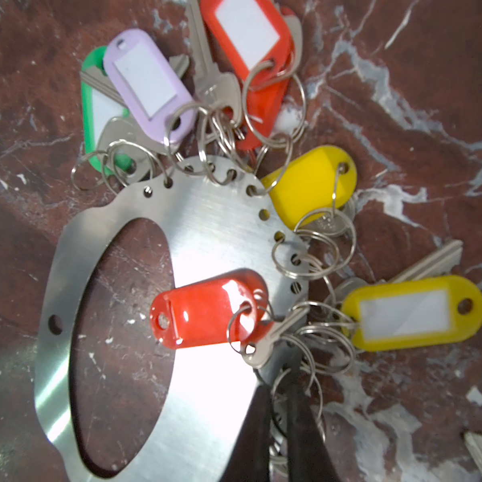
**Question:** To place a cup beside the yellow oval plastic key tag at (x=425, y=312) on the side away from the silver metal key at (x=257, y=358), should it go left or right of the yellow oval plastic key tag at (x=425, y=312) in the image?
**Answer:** Right.

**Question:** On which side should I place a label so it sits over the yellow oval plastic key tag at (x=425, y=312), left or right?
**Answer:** Right.

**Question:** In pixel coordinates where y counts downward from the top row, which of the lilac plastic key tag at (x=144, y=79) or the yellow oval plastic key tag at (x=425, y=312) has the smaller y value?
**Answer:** The lilac plastic key tag.

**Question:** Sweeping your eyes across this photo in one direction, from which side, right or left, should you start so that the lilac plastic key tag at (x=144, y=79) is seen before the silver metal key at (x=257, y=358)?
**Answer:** Left.

